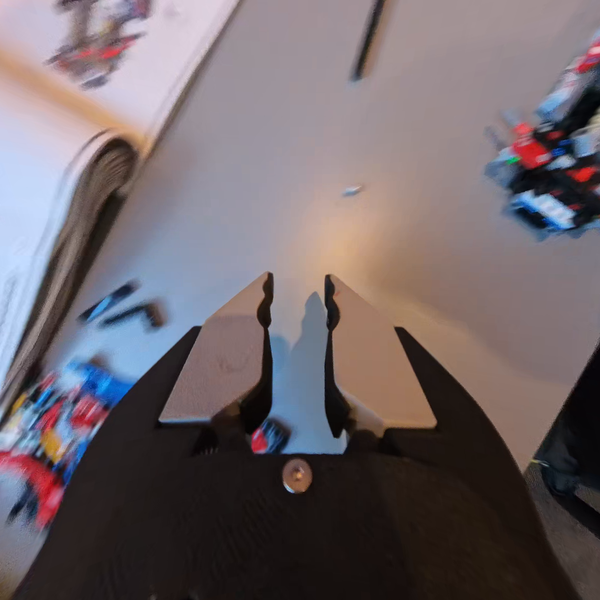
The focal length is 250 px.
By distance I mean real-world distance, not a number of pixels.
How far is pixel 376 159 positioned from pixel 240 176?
0.106 metres

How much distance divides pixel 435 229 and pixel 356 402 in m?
0.176

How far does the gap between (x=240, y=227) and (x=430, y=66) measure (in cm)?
19.0

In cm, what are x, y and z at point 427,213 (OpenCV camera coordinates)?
(9.9, -6.6, 19.4)

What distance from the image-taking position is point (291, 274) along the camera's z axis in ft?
0.642

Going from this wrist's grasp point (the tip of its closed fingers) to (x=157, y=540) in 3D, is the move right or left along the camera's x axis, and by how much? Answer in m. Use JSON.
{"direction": "left", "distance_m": 0.023}

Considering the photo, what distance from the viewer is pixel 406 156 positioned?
19.3 cm

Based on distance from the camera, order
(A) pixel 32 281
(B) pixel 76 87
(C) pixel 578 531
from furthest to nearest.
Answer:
(C) pixel 578 531, (B) pixel 76 87, (A) pixel 32 281

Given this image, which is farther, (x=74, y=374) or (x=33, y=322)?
(x=74, y=374)

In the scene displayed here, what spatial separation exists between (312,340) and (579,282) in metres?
0.209

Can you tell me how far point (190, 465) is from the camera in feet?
0.168

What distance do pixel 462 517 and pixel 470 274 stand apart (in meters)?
0.191

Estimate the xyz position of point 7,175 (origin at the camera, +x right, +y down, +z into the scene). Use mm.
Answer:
(-178, -76, 153)

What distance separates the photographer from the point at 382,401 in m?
0.068

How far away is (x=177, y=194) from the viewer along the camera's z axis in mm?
195

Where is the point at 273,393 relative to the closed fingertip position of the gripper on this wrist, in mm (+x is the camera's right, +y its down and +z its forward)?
(-20, 88, 45)

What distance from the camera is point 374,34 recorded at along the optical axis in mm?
190

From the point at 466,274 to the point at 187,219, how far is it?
0.722ft

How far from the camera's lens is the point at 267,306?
0.362 feet

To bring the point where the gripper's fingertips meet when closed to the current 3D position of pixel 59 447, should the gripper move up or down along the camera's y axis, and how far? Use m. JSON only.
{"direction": "down", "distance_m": 0.130}

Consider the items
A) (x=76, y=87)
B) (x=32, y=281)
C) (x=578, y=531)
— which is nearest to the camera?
(x=32, y=281)

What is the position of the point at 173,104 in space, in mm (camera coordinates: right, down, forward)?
(-96, -149, 191)

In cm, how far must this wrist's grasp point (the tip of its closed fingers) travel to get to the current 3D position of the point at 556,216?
18.3

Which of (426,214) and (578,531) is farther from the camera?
(578,531)

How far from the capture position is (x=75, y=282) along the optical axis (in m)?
0.196

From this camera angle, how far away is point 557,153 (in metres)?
0.165
